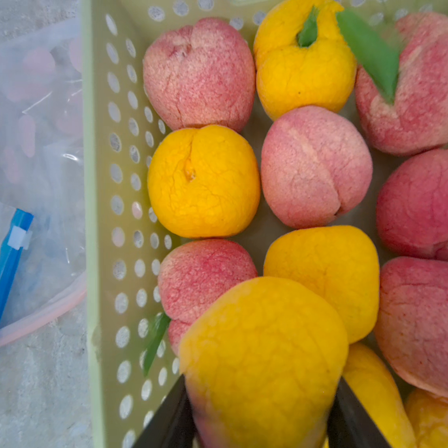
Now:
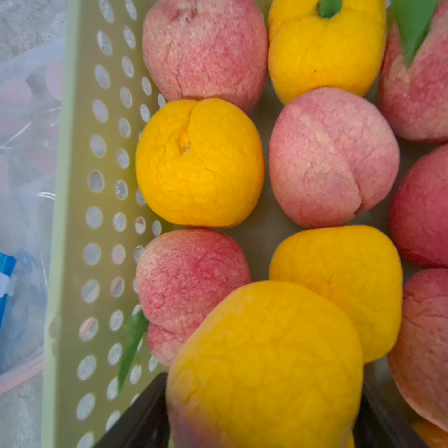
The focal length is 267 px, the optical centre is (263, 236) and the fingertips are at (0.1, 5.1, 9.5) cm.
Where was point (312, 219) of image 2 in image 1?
[298, 219]
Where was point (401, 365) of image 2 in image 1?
[384, 347]
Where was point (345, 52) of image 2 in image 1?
[324, 75]
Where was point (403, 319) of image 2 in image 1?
[380, 306]
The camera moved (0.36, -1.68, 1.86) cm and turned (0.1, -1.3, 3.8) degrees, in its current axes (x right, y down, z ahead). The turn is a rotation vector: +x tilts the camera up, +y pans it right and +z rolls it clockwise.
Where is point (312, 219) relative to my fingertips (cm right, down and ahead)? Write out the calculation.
In image 1: (298, 219)
Lens distortion: small, but non-square pixels can throw off triangulation
Depth by eye ≈ 12.7 cm
Right of the camera = (x - centre x) × depth / focal length = (312 - 263) × 12.7 / 267 = 2.3 cm
Down from the camera = (y - centre y) × depth / focal length = (219 - 236) × 12.7 / 267 = -0.8 cm
From the fingertips = (right, down, depth) - fingertips = (2.3, -0.8, 12.7) - (0.1, 5.1, 9.5) = (2.2, -5.9, 3.2) cm
Is that point where the fingertips would close? no
